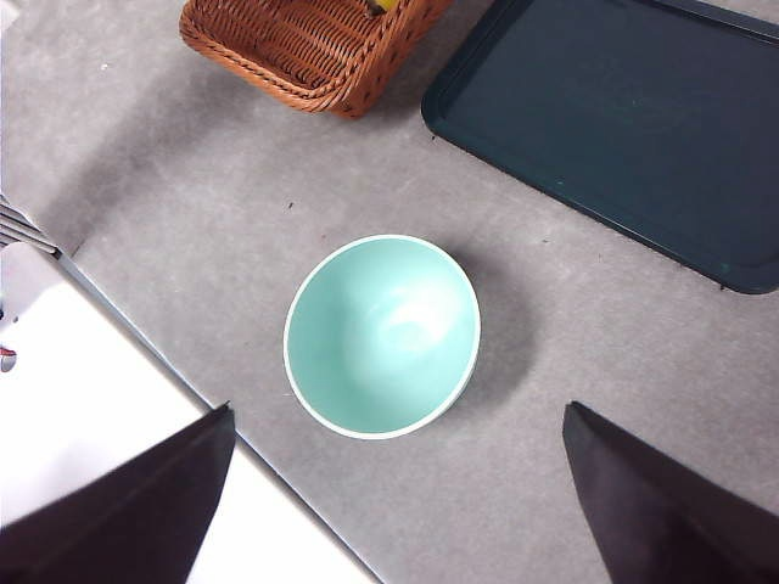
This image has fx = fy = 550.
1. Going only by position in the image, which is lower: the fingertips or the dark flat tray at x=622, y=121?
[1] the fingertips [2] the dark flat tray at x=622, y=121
1
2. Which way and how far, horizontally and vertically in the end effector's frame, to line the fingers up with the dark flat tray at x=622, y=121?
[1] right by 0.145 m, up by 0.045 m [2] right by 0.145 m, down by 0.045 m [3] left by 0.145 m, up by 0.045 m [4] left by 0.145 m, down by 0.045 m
1
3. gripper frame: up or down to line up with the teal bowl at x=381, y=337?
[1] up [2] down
2
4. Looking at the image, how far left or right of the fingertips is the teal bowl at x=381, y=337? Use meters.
left by 0.012 m
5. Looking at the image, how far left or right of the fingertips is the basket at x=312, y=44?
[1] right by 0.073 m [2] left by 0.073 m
2
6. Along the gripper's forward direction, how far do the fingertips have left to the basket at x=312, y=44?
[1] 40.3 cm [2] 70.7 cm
1
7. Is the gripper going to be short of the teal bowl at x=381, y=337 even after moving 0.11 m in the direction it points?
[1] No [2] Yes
2
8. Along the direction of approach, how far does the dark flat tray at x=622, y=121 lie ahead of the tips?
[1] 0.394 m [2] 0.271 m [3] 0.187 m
2
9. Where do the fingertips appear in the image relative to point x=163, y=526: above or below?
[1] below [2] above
2
